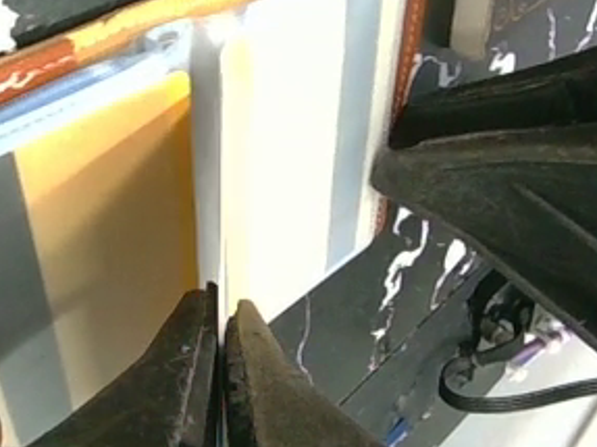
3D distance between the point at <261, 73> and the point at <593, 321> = 4.4 inches
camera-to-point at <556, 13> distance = 11.2 inches
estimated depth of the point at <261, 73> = 6.4 inches
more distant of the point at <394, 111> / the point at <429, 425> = the point at <429, 425>
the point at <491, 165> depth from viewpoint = 7.7 inches
